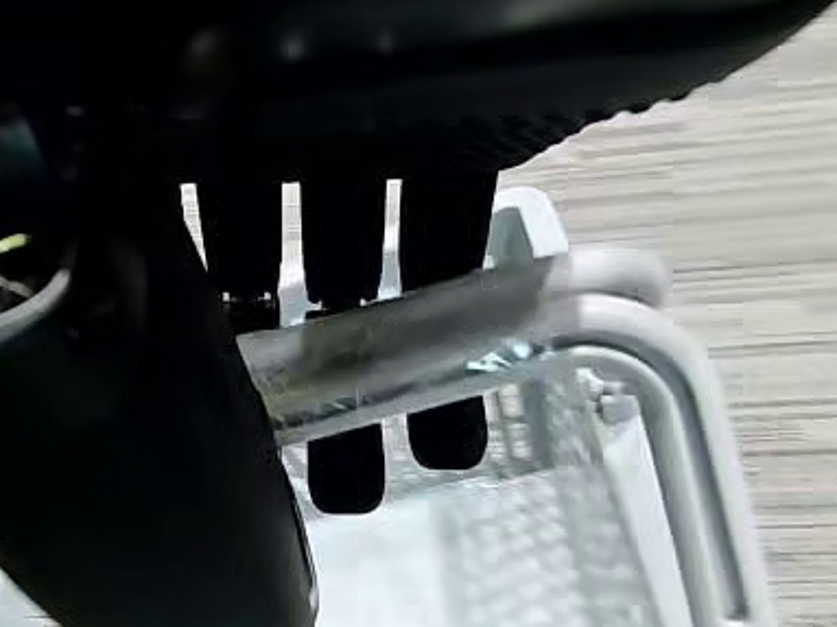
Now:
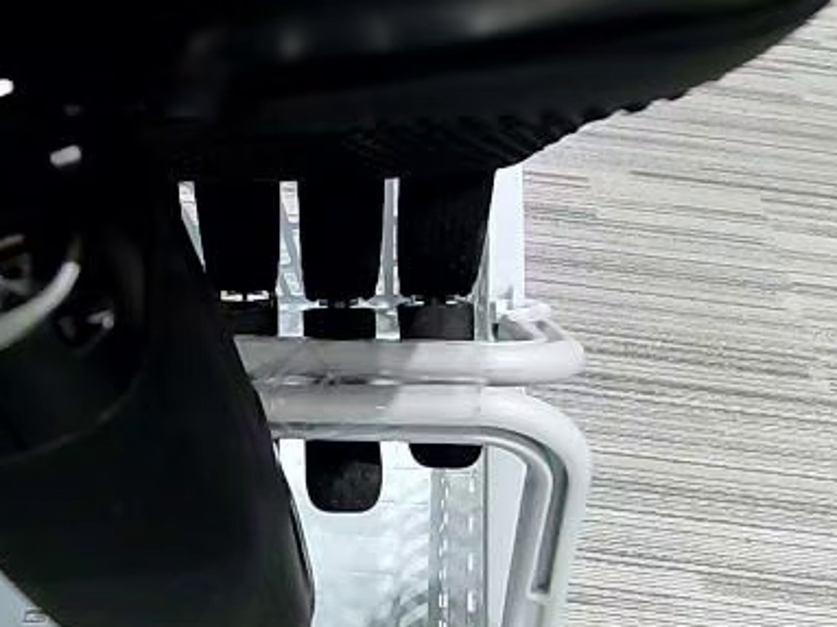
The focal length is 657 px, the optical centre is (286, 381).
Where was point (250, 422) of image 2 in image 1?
on the gripper
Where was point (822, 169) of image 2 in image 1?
[705, 261]
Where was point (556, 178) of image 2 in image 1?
hidden
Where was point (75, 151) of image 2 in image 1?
on the gripper
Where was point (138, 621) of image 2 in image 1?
on the gripper
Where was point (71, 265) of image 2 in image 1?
on the gripper
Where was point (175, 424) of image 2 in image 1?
on the gripper
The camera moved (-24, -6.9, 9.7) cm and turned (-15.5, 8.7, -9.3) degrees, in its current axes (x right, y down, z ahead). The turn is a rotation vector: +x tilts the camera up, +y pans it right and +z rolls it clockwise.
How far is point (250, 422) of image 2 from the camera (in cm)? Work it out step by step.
In image 1: it moves with the camera, so can't triangulate
Estimated depth ≈ 7.3 cm
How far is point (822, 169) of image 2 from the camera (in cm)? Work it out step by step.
In image 1: (705, 261)
Lens distortion: small
Without the rotation = (705, 261) rotated by (15.5, -8.7, 9.3) degrees = (628, 146)
Parallax in x = 628 - 822 = -194 px
Pixels from centre = 628 - 286 = 342 px
Depth = (focal length · move right - pixels from centre · move ahead) / parallax = (657 · (-24) - 342 · 9.7) / (-194) = (-15768 - 3317.4) / (-194) = -19085.4 / (-194) = 98.4 cm
